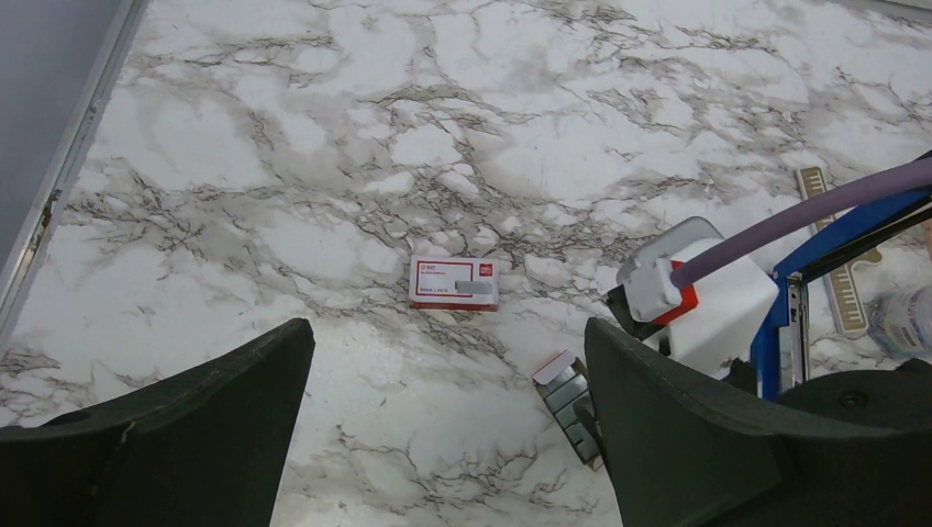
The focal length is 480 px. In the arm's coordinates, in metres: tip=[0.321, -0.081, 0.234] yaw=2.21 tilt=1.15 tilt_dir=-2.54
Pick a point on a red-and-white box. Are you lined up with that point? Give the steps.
Red-and-white box: at (454, 282)
Going straight down, the gripper lands at: (434, 374)
Gap right in the image ≈ 0.014 m
Gap up in the image ≈ 0.067 m
Image right, in the arm's axes = (cos(yaw), sin(yaw)) = (cos(2.21), sin(2.21)) = (-0.597, 0.803)
Image up, in the arm's axes = (-sin(yaw), cos(yaw)) = (-0.803, -0.597)
Move = gap right × image right + gap up × image up = 0.014 × (-0.597, 0.803) + 0.067 × (-0.803, -0.597) = (-0.062, -0.029) m
New position = tip + move = (0.321, -0.081) + (-0.062, -0.029) = (0.259, -0.110) m
Distance to move = √((-0.062)² + (-0.029)²) = 0.068 m
Lined up (within 0.02 m)? 0.068 ≥ 0.02, so no
